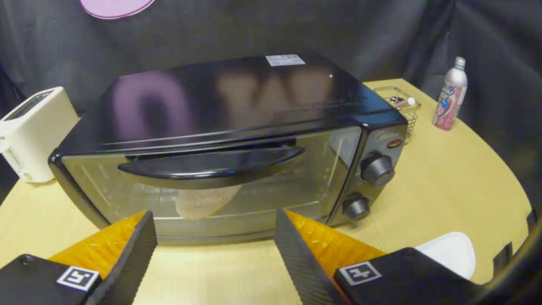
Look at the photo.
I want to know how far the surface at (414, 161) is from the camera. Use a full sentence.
The estimated depth of the surface at (414, 161) from the camera is 43.1cm.

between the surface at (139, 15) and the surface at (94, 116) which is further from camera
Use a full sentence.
Of the surface at (139, 15) and the surface at (94, 116), the more remote from the camera is the surface at (139, 15).

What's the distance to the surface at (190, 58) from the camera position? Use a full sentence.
The z-distance from the camera to the surface at (190, 58) is 56.4cm.

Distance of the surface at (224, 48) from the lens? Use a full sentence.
From where the picture was taken, the surface at (224, 48) is about 56.3cm away.

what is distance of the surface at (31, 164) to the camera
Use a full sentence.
In this image, the depth of the surface at (31, 164) is roughly 30.9cm.

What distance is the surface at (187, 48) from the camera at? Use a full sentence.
Looking through the camera, the surface at (187, 48) is about 54.1cm away.

